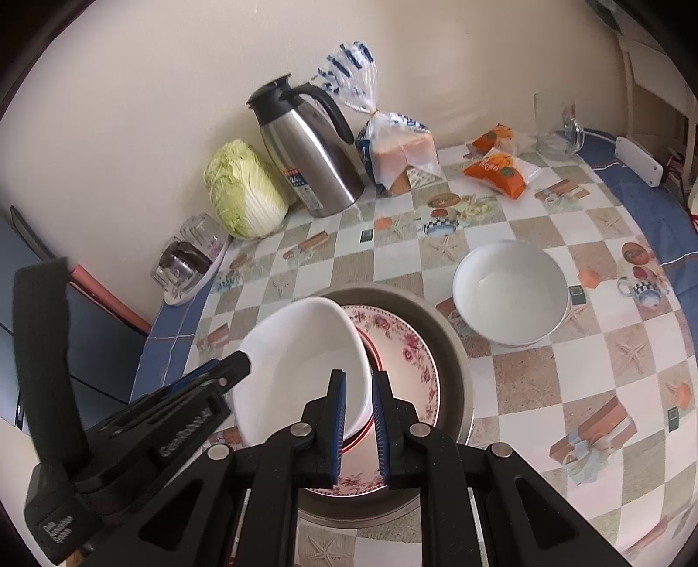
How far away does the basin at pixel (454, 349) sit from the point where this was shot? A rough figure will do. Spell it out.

Twenty centimetres

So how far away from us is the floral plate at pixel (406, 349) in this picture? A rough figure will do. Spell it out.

Twenty-four centimetres

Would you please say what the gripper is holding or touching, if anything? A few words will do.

A tilted white bowl, it appears.

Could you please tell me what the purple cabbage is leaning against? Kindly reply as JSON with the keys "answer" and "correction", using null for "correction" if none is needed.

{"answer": "The cabbage is up against the wall, beside the jug.", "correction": "The cabbage is pale green, not purple."}

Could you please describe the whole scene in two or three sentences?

A black gripper reaches over a table covered with a checked, seashell-patterned cloth, where a white bowl and a floral plate sit in a metal basin. Another white bowl stands to the right, and along the back are a cabbage, a steel jug, a clear bag of what looks like bread, orange packets and a glass mug. Some glasses rest on a white dish at the left.

